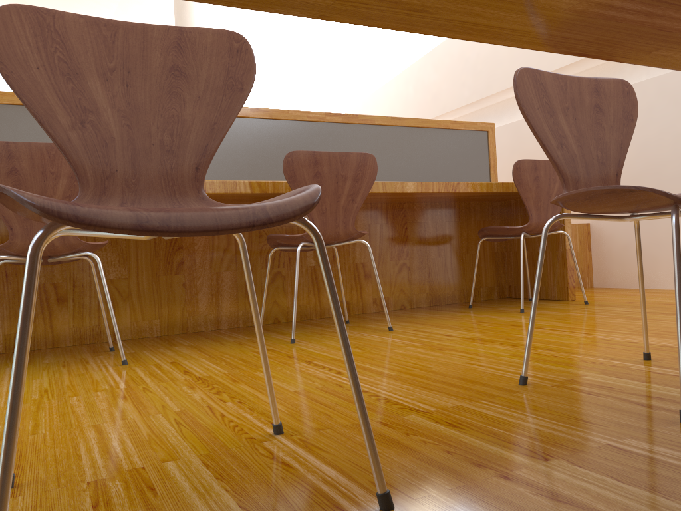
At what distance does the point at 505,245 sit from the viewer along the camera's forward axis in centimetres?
340

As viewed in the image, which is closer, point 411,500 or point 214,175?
point 411,500

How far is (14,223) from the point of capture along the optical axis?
1.73 metres

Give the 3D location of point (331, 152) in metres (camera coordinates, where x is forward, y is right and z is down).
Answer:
(2.17, -0.03, -0.38)

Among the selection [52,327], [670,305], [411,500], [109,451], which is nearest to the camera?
[411,500]

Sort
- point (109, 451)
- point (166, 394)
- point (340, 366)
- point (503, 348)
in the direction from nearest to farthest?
point (109, 451), point (166, 394), point (340, 366), point (503, 348)

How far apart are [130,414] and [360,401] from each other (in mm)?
704

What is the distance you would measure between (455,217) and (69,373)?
7.10 ft

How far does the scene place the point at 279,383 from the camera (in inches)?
56.2

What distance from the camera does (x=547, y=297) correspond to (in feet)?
10.3

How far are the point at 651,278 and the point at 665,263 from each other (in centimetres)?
13

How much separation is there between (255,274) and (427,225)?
3.28 ft

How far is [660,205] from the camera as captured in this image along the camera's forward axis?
1.10m

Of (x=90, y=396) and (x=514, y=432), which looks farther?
(x=90, y=396)

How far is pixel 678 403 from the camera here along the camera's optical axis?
106 cm

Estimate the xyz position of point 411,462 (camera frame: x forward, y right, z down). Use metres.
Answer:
(0.84, 0.10, 0.30)

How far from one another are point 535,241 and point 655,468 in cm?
253

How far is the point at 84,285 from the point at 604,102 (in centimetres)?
200

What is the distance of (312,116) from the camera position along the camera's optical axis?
2921mm

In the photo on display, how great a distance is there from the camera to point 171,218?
61cm

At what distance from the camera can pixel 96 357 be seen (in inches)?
79.6

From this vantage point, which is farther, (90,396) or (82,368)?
(82,368)

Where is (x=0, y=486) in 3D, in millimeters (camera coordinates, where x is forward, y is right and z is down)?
(525, -302, 205)
